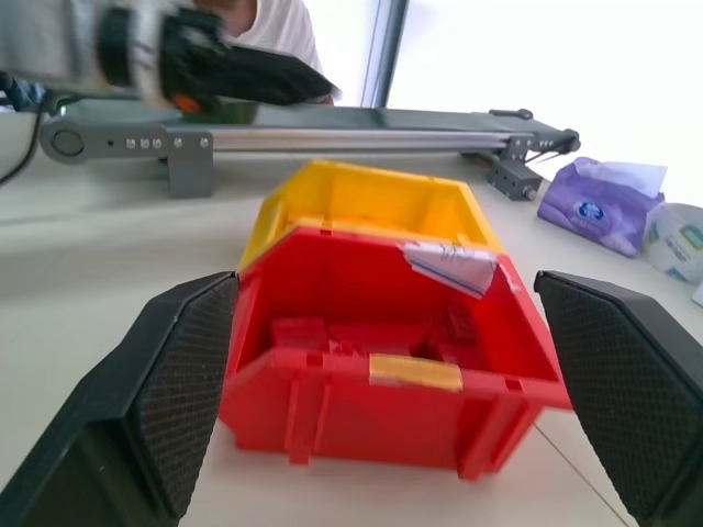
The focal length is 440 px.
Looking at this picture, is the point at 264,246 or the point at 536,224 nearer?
the point at 264,246

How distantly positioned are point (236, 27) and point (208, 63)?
68.0 centimetres

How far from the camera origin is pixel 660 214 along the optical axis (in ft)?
1.586

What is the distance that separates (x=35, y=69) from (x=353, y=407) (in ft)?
0.888

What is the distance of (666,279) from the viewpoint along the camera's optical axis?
46.8 cm

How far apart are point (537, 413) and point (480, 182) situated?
0.488 m

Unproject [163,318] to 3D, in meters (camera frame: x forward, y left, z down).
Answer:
(0.072, 0.030, 0.009)

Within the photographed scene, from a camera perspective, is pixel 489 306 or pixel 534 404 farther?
pixel 489 306

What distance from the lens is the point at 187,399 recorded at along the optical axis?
71mm

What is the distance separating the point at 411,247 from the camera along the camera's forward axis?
10.72 inches

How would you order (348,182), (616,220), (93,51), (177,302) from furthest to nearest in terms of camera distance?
(616,220) > (348,182) > (93,51) > (177,302)

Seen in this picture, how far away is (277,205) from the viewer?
37.1 centimetres

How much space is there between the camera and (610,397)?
7.4cm

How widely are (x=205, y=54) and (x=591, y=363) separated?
0.277 m

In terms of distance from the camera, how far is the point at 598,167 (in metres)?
0.529

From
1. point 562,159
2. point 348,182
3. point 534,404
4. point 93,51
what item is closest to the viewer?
point 534,404

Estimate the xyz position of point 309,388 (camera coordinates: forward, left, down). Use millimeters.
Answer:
(187, 16, 54)

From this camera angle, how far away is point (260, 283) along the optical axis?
0.272 metres

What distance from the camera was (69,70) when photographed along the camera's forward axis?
0.263m

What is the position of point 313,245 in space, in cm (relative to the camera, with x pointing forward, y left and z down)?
(26.8, 2.0, -1.1)

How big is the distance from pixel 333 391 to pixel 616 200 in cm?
46.4

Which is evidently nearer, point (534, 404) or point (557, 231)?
point (534, 404)

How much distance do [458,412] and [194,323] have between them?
0.159 meters
